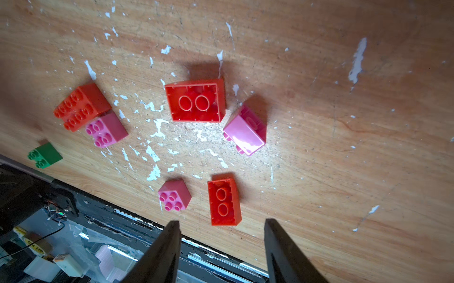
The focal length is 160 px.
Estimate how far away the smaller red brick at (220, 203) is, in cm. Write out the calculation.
True size ~ 3.6 cm
Edge pixels: (209, 205), (239, 201)
Size in the image = sqrt((239 - 209)**2 + (205 - 201)**2) = 30 px
Distance from the camera = focal length * true size / size in the image = 160 * 3.6 / 30 = 19.2 cm
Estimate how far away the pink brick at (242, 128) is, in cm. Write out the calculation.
True size ~ 3.2 cm
Edge pixels: (232, 118), (261, 147)
Size in the image = sqrt((261 - 232)**2 + (147 - 118)**2) = 41 px
Distance from the camera = focal length * true size / size in the image = 160 * 3.2 / 41 = 12.5 cm
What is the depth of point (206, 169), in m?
0.199
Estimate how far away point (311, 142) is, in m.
0.150
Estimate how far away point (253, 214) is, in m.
0.212
